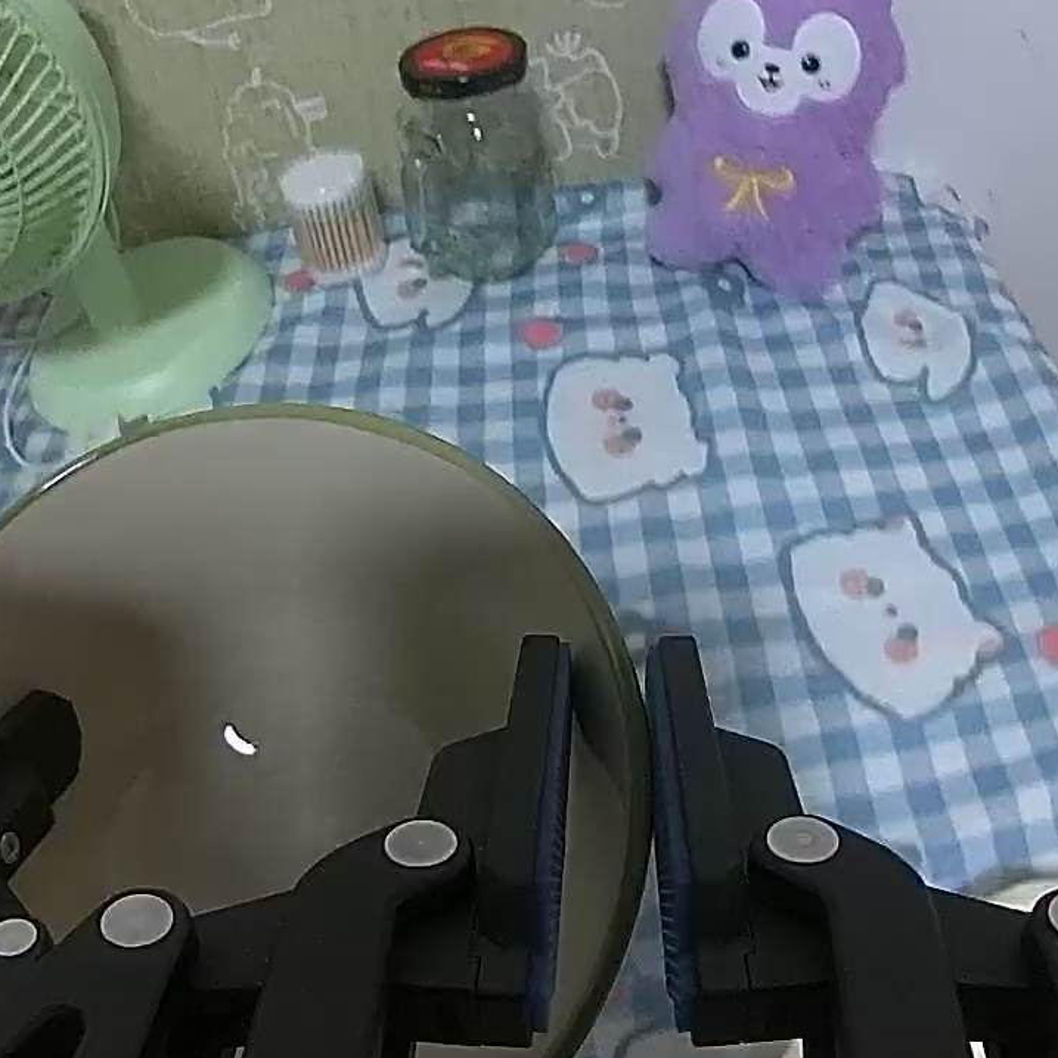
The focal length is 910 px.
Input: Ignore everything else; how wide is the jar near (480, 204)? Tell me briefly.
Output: My estimate is 3.3 inches.
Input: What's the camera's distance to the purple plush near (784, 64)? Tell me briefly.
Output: I'd estimate 18.0 inches.
